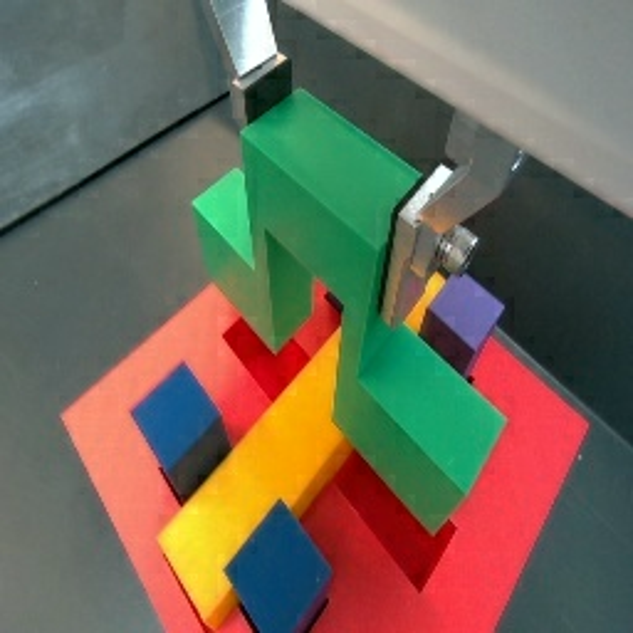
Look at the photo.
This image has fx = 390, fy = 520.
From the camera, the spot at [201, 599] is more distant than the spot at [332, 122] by 2.4 cm.
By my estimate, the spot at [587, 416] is 29.5 cm from the camera.
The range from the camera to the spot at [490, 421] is 15.0 cm.
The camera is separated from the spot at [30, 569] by 24.3 cm.
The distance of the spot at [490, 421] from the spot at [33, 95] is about 46.1 cm.
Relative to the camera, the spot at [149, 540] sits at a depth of 20.2 cm.
